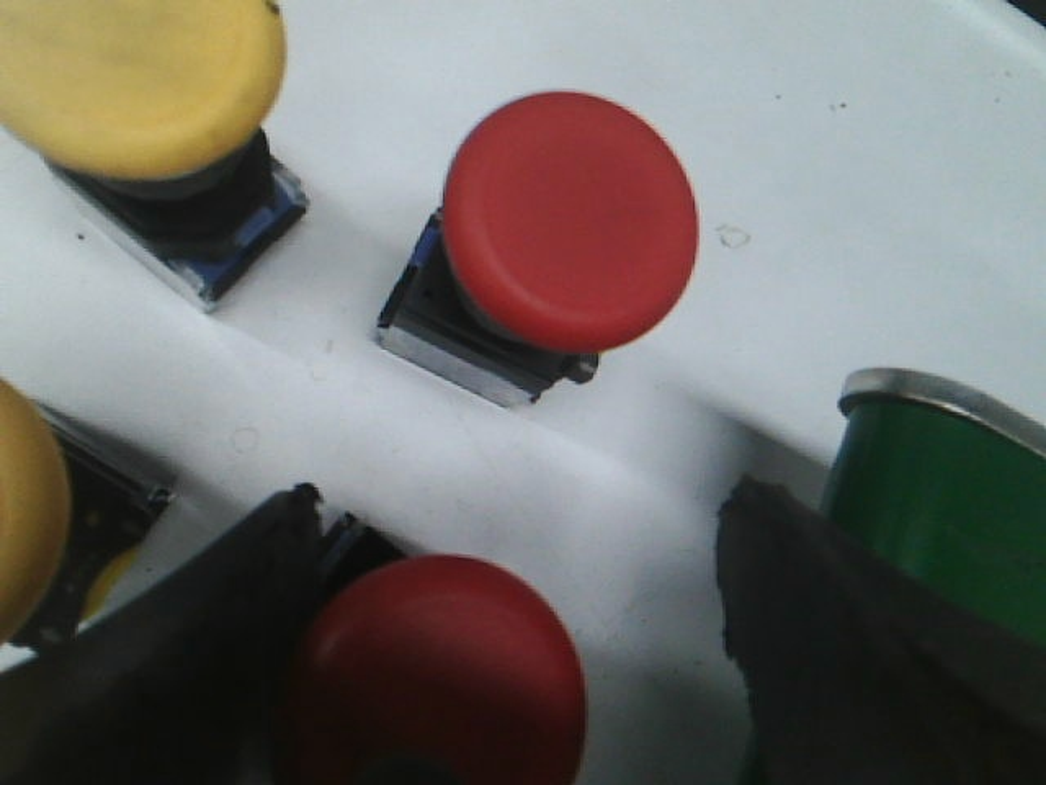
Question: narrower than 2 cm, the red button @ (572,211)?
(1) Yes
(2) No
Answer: 2

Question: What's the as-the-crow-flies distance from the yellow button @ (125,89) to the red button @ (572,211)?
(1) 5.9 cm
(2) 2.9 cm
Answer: 1

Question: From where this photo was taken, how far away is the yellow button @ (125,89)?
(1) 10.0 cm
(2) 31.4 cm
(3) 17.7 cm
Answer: 1

